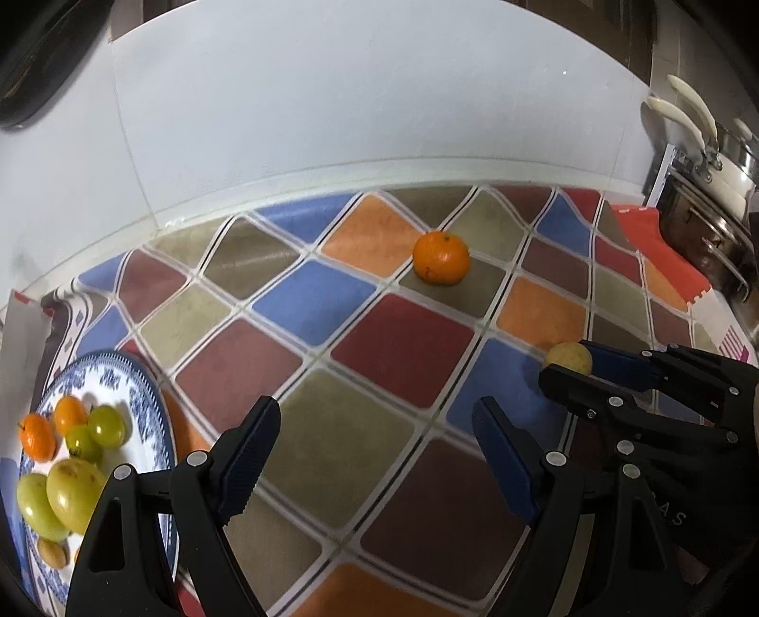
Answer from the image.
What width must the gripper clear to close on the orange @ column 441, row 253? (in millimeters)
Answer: It measures about 41mm.
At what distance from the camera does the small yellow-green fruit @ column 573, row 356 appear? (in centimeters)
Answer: Approximately 12.7cm.
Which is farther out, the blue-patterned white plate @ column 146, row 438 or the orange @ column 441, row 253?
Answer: That would be the orange.
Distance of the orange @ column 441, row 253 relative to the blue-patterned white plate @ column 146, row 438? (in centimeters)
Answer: 22.5cm or so.
